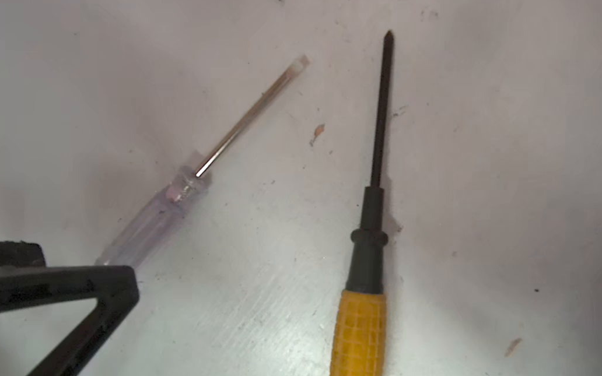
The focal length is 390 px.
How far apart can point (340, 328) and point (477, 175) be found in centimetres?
8.3

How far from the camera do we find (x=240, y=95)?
0.20m

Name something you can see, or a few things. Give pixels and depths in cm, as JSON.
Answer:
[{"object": "yellow-handled screwdriver", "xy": [359, 357], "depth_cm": 15.0}]

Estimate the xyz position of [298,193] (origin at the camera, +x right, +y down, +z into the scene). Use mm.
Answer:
(0, 3, 187)

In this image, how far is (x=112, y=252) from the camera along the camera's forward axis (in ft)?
0.70

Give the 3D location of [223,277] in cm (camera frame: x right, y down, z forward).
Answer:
(-3.6, 4.2, 19.6)

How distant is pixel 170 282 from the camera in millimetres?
206

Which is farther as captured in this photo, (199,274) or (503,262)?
(199,274)

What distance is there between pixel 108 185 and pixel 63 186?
1.14 inches

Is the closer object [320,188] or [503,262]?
[503,262]

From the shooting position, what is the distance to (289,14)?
0.20 meters

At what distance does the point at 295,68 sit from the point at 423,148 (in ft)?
0.23

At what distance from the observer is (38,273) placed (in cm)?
13.1

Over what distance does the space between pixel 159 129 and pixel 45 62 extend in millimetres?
81

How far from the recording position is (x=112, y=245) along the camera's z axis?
8.49 inches

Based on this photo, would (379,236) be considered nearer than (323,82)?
Yes

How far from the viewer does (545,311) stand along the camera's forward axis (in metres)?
0.15

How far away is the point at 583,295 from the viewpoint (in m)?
0.14
